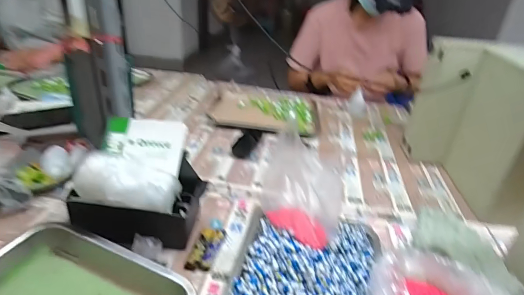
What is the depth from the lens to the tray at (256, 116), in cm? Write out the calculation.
Edge pixels: (210, 109), (319, 123)
Physical size parallel to the image plane ≈ 32.8 cm
Size in the image = √((319 − 210)² + (123 − 109)²) = 110 px
Focal length ≈ 340 px
Distance = focal length × physical size / size in the image = 340 × 32.8 / 110 = 101.4 cm
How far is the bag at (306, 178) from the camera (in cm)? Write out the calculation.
Edge pixels: (295, 121), (296, 238)
Physical size parallel to the image plane ≈ 19.3 cm
Size in the image = √((296 − 295)² + (238 − 121)²) = 117 px
Distance = focal length × physical size / size in the image = 340 × 19.3 / 117 = 56.1 cm
